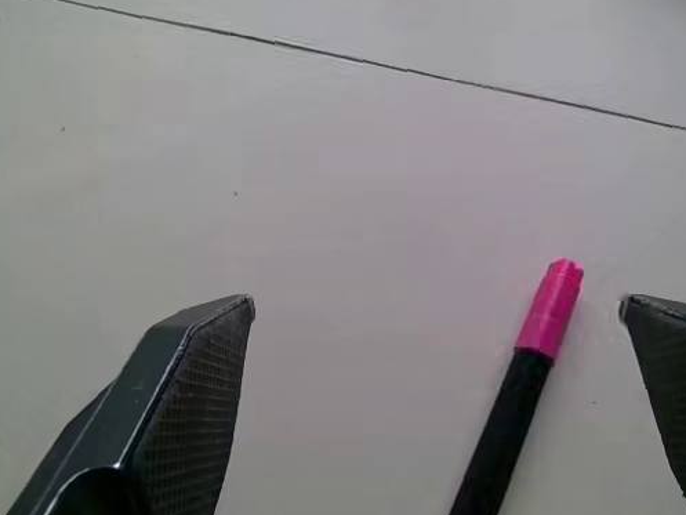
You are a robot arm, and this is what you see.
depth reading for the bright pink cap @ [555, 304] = 0.164 metres
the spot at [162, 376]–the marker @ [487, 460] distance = 0.106 metres
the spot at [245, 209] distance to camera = 0.201 metres
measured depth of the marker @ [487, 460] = 0.142 metres
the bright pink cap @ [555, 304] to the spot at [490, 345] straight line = 0.023 metres
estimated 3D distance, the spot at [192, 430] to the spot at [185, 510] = 0.010 metres
